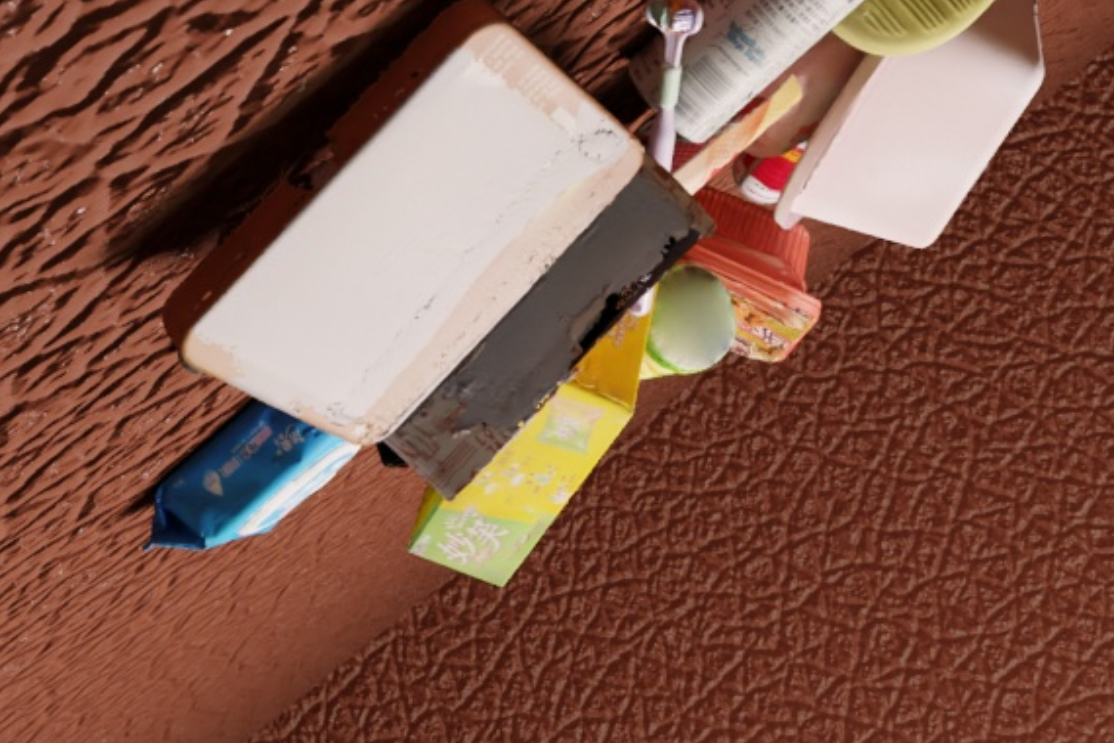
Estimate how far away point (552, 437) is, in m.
1.08
